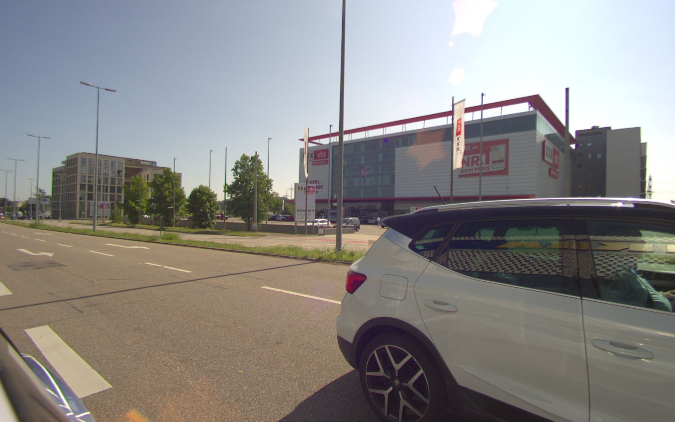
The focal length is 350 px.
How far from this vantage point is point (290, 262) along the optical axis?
36.1 feet

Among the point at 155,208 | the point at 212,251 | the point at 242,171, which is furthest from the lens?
the point at 155,208

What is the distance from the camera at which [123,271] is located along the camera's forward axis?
9.61 meters

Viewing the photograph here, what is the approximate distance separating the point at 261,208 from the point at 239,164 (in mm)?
6684

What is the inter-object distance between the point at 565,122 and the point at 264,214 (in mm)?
35420

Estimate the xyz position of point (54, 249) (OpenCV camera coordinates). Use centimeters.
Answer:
(-1281, 178, 1617)

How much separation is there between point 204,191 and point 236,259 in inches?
1817

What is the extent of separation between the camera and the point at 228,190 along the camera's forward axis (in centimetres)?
4370

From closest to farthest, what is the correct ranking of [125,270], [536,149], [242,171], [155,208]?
[125,270] → [242,171] → [155,208] → [536,149]

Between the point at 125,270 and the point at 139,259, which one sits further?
the point at 139,259

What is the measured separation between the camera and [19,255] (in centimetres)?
1376

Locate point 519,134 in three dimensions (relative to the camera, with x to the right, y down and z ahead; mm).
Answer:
(41676, -16301, 78118)

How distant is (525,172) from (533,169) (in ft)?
5.39

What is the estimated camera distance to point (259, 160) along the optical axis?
151ft

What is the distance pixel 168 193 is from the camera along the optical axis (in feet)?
205

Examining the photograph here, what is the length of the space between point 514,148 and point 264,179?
2370 inches

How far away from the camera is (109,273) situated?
9086 mm

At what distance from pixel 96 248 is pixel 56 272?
796 centimetres

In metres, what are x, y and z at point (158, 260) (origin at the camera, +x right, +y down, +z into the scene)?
(-5.96, 1.68, 12.00)

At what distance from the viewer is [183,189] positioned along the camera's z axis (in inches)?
2616

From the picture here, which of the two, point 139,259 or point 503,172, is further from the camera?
point 503,172

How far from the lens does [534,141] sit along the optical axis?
250ft

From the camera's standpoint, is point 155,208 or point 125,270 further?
point 155,208
